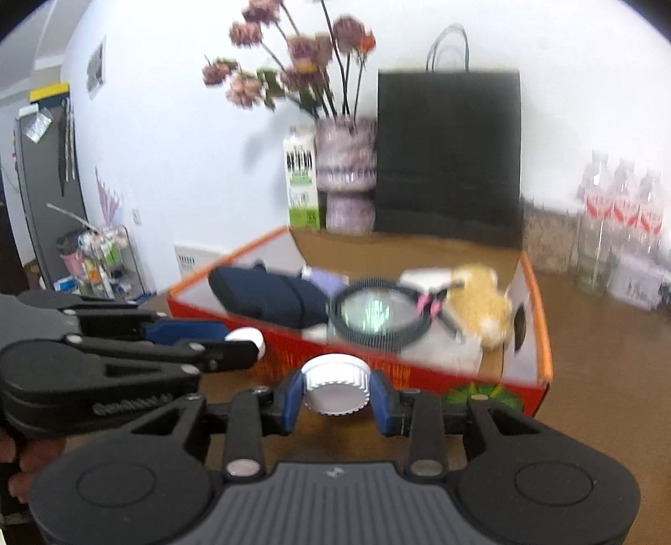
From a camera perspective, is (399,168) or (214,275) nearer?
(214,275)

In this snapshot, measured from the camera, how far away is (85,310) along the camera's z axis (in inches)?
5.16

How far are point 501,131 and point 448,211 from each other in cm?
16.9

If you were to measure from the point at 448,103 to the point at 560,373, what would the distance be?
1.389 feet

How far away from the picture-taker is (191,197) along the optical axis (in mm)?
1025

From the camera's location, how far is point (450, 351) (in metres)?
0.228

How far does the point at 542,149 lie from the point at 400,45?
0.345 meters

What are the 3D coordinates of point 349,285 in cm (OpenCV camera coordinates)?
(1.2, -1.6, 28.7)

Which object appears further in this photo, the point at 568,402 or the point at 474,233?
the point at 474,233

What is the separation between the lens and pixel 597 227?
14.25 inches

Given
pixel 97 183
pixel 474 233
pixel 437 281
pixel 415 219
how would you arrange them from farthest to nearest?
pixel 97 183 > pixel 415 219 > pixel 474 233 > pixel 437 281

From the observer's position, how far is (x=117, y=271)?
149.5cm

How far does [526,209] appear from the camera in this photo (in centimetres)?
41.6

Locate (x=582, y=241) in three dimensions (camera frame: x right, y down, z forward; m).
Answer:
(0.391, -0.098, 0.376)

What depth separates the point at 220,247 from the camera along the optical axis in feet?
3.449

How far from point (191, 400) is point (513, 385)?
164 mm

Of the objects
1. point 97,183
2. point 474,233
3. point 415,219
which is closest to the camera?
point 474,233

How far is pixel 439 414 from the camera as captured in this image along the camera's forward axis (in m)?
0.081

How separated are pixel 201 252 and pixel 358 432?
109.1 cm

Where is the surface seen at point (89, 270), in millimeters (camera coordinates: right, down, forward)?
(-1486, -196, 1437)

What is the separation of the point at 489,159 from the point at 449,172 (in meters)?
0.074

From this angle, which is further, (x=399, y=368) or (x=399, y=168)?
(x=399, y=168)

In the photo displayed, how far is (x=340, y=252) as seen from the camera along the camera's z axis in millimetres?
430
